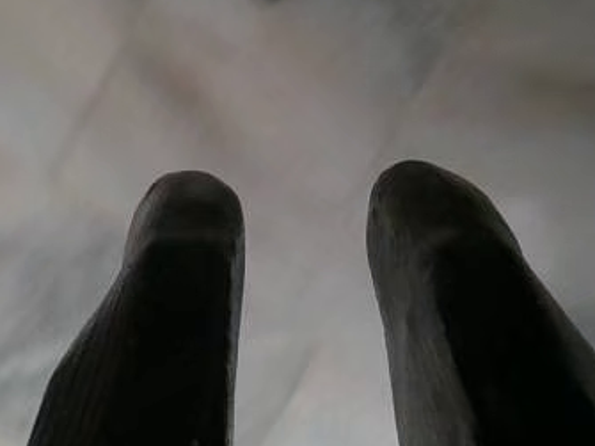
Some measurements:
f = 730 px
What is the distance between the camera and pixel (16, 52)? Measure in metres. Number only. 0.732
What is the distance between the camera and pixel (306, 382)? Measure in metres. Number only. 0.666
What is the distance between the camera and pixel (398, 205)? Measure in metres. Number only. 0.091
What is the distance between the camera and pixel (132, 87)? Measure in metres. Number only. 0.699
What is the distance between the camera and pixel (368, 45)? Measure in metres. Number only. 0.646
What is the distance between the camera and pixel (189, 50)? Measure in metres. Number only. 0.685
